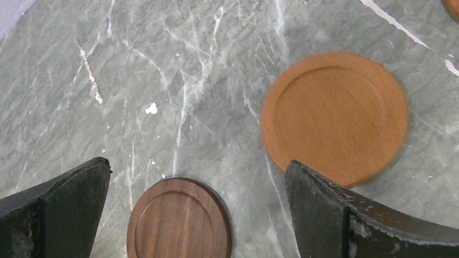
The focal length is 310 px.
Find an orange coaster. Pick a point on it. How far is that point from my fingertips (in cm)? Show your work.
Where the fingertips would meet: at (195, 164), depth ~ 14.9 cm
Orange coaster: at (335, 111), depth ~ 19.9 cm
Ahead = object depth - fingertip depth = 19.9 - 14.9 = 5.0 cm
Right of the fingertips ~ 8.8 cm
Down from the fingertips ~ -2.8 cm
Straight-line distance = sqrt(ahead**2 + right**2 + down**2) = sqrt(5.0**2 + 8.8**2 + (-2.8)**2) = 10.5 cm
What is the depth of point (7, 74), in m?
0.406
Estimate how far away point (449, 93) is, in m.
0.178
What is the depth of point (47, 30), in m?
0.387
